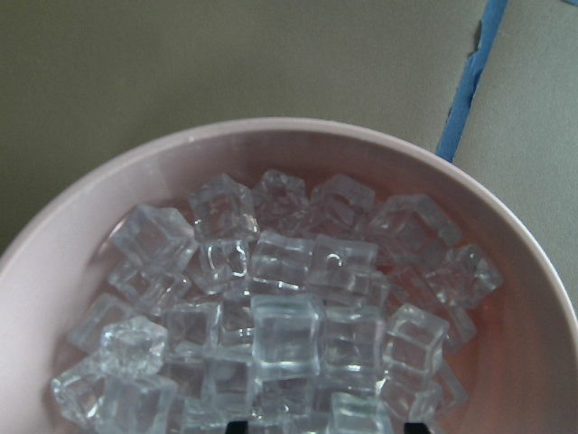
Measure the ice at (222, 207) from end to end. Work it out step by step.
True size ≈ 2.6 cm
Edges: (216, 176), (228, 238)
Size in the image = √((228 − 216)² + (238 − 176)²) = 63 px
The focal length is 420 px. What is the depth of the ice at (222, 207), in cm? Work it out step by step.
Distance = focal length × true size / size in the image = 420 × 2.6 / 63 = 17.3 cm
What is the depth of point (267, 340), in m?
0.158
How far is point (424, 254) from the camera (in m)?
0.164
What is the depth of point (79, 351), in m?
0.170
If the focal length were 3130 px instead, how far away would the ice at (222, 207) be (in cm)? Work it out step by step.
Distance = focal length × true size / size in the image = 3130 × 2.6 / 63 = 129.2 cm
